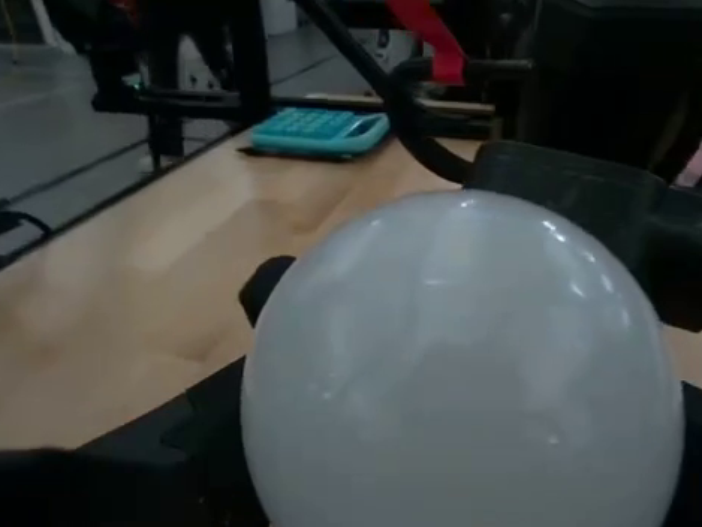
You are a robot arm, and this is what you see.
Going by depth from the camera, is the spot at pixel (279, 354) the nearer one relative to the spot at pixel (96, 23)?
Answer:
Yes
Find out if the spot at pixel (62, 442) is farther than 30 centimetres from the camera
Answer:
No
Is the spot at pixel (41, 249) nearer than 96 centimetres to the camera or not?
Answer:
Yes
